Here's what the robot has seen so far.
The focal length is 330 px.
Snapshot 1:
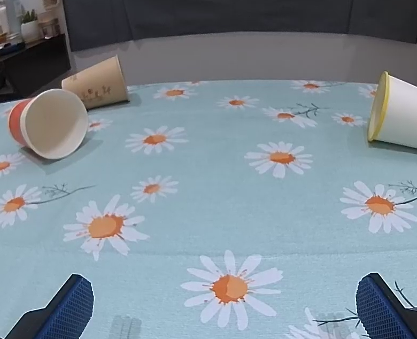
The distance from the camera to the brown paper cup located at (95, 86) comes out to 42 cm.
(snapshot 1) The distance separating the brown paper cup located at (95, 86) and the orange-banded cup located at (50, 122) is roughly 12 cm.
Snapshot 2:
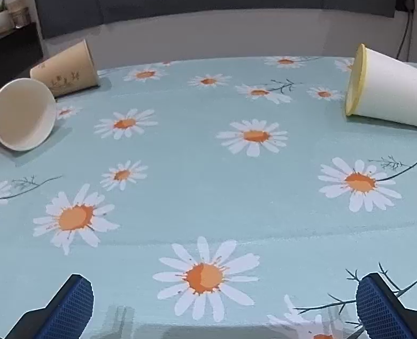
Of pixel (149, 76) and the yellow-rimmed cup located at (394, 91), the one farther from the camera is pixel (149, 76).
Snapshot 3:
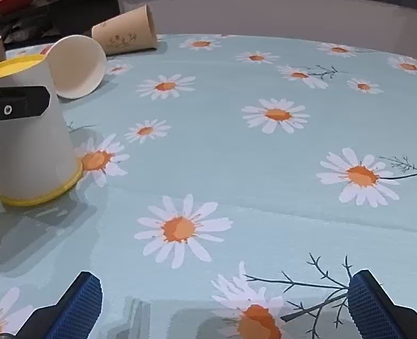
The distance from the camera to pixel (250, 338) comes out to 14 cm.
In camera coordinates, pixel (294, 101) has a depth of 30 cm.
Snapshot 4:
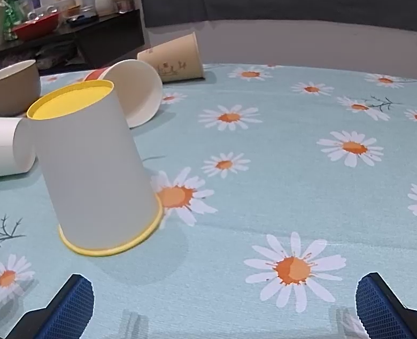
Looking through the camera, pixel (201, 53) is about 107 cm away.
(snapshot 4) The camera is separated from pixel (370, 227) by 19 cm.
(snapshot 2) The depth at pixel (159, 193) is 23 cm.
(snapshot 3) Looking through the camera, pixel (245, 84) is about 34 cm away.
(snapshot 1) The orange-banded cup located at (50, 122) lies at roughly 31 cm from the camera.
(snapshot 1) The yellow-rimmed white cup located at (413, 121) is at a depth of 26 cm.
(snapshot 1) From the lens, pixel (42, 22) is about 95 cm away.
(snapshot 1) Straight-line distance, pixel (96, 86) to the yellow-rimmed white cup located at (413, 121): 38 cm.
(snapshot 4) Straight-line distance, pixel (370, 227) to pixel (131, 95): 27 cm.
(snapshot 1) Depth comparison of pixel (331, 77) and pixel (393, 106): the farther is pixel (331, 77).
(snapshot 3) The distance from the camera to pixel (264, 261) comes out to 17 cm.
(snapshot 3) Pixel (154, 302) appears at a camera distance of 15 cm.
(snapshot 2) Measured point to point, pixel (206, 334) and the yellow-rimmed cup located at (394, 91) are 25 cm apart.
